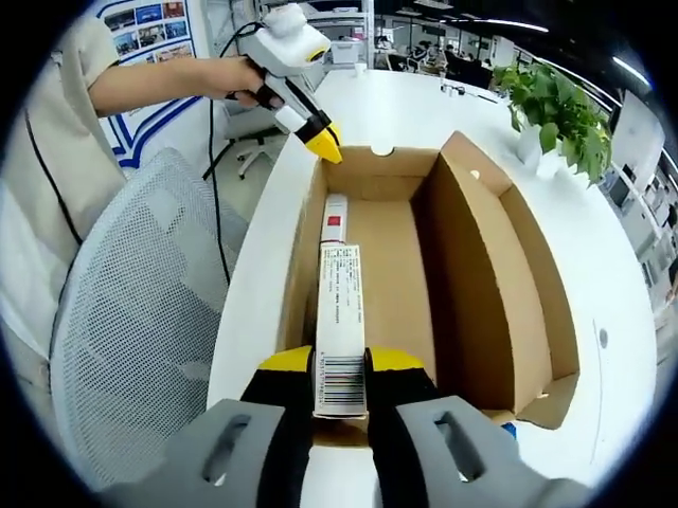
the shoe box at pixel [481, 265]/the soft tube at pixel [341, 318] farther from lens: the shoe box
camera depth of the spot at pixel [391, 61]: 139.8 inches
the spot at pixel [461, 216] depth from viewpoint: 7.8 inches
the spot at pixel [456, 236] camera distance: 8.2 inches
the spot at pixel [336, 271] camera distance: 5.5 inches
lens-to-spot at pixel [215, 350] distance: 7.9 inches
